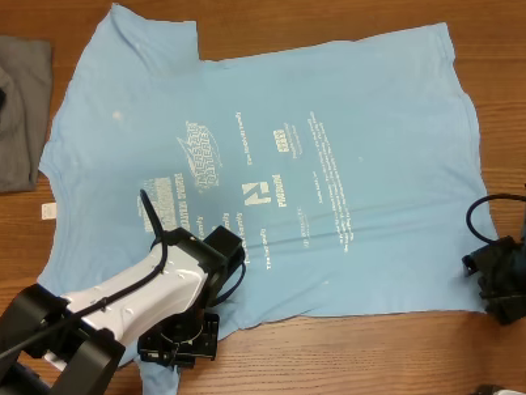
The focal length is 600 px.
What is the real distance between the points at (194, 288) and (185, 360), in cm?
21.1
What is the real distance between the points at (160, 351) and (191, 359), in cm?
4.6
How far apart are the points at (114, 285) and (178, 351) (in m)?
0.27
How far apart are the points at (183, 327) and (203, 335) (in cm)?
6.9
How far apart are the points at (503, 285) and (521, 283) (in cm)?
3.6
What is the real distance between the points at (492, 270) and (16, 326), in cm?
60.7
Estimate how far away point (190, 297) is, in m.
0.61
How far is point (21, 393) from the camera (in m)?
0.45
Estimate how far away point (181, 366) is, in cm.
78.0
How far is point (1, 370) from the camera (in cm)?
44.2
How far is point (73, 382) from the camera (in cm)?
43.4
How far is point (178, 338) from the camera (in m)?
0.74
